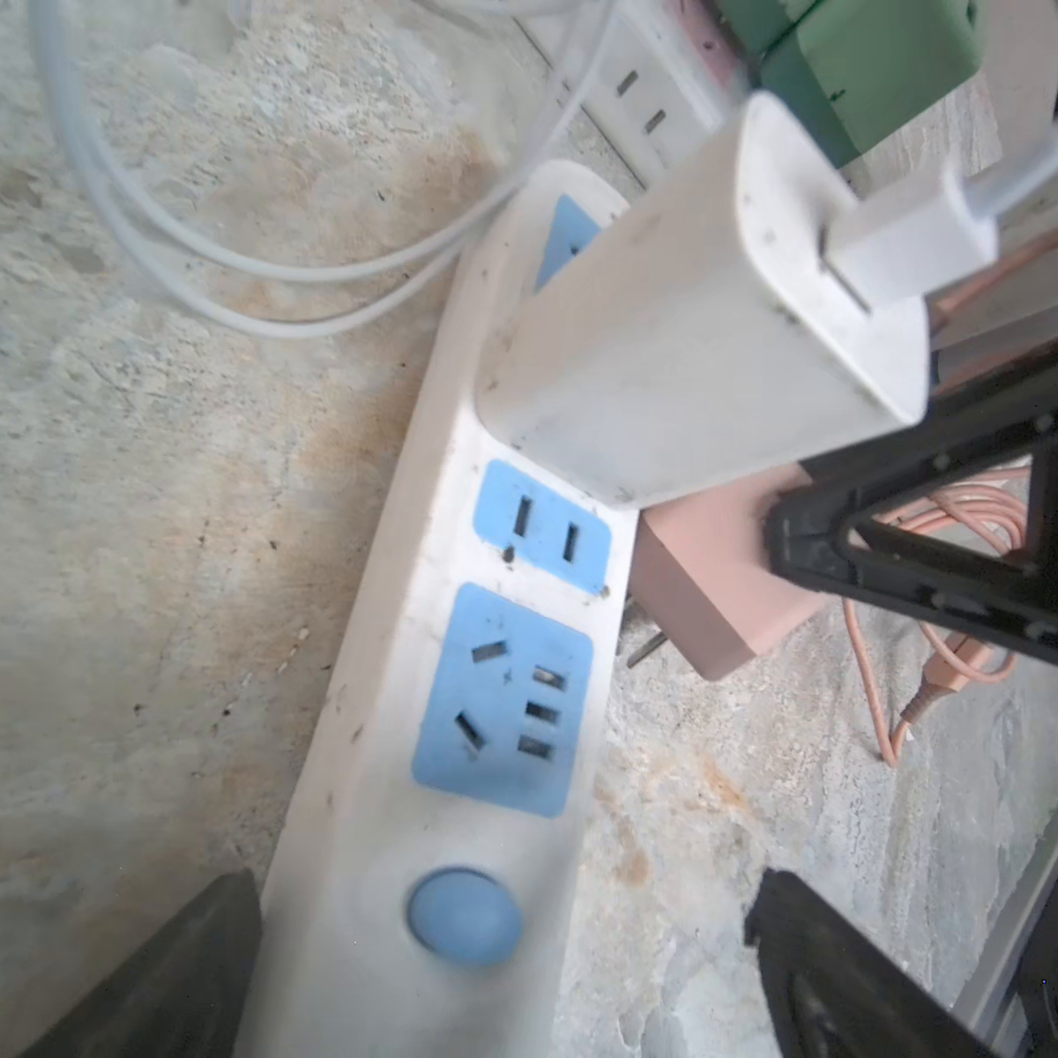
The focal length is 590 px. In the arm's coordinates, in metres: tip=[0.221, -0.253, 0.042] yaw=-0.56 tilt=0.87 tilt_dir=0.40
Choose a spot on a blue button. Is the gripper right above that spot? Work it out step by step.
Blue button: at (462, 912)
Spot straight below the gripper: (502, 904)
Offset right in the picture ~ -0.008 m
Offset up in the picture ~ 0.001 m
Picture right, in the arm's axes = (cos(yaw), sin(yaw)) = (cos(-0.56), sin(-0.56)) = (0.847, -0.531)
Picture up, in the arm's axes = (-sin(yaw), cos(yaw)) = (0.531, 0.847)
Move = offset right * picture right + offset up * picture up = -0.008 * (0.847, -0.531) + 0.001 * (0.531, 0.847) = (-0.006, 0.005) m
New position = tip + move = (0.221, -0.253) + (-0.006, 0.005) = (0.215, -0.248) m
Distance to move = sqrt((-0.006)**2 + 0.005**2) = 0.008 m
Lined up (within 0.02 m)? 0.008 < 0.02, so yes
